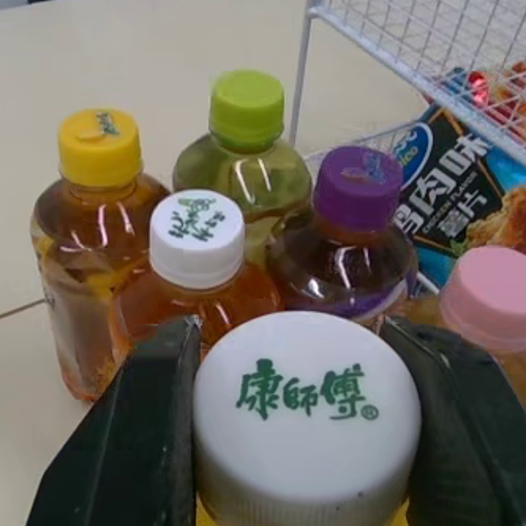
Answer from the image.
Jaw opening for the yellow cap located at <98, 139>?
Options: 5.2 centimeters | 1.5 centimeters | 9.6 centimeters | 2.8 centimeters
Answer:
2.8 centimeters
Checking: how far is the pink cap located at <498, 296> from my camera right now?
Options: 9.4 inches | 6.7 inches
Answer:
6.7 inches
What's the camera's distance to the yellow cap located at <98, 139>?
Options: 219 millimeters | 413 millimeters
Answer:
219 millimeters
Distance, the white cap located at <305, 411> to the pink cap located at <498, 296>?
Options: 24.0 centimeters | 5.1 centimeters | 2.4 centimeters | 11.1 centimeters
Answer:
11.1 centimeters
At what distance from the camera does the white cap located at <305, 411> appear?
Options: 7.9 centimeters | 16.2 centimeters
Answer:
7.9 centimeters
